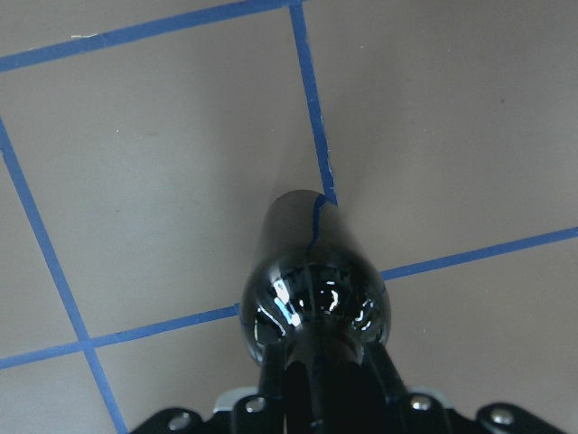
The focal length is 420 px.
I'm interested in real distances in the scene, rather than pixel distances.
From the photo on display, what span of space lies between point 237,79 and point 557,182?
0.29 metres

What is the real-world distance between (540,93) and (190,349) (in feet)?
1.23

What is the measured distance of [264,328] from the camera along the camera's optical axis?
0.622 ft

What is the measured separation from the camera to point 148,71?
0.32 m

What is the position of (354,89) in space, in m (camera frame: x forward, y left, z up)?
(0.329, -0.048, 0.099)

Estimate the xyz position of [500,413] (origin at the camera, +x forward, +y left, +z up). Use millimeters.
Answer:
(105, -52, -50)

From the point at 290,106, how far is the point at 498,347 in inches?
12.04

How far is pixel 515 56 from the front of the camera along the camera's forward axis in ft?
1.08

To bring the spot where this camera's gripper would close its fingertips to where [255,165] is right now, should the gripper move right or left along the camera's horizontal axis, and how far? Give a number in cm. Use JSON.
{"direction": "left", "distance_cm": 4.3}

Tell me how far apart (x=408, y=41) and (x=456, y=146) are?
0.09 metres

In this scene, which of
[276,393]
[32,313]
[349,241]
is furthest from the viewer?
[32,313]

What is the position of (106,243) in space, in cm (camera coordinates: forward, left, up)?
(35.1, 15.7, -2.3)

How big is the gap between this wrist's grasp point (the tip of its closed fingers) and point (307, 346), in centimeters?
1.1

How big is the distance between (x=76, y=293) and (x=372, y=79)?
0.31 meters

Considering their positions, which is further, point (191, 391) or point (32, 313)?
point (191, 391)

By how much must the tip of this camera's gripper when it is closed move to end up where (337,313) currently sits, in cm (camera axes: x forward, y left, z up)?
(2.0, -0.7, 1.7)

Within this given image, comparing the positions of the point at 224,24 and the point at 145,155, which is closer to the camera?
the point at 224,24

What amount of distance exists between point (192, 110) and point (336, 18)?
129 mm

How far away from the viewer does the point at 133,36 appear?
0.31 metres

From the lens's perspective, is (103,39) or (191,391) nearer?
(103,39)

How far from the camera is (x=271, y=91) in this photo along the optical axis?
0.33m

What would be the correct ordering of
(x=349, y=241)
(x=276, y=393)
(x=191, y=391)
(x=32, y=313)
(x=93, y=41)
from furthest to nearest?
1. (x=191, y=391)
2. (x=32, y=313)
3. (x=93, y=41)
4. (x=349, y=241)
5. (x=276, y=393)

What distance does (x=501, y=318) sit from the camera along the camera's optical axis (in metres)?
0.40

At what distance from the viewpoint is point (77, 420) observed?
398mm

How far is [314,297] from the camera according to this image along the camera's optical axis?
18.3 centimetres

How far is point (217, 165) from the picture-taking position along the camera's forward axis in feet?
1.11

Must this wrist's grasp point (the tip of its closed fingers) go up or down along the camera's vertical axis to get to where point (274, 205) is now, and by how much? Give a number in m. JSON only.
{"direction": "up", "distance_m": 0.067}
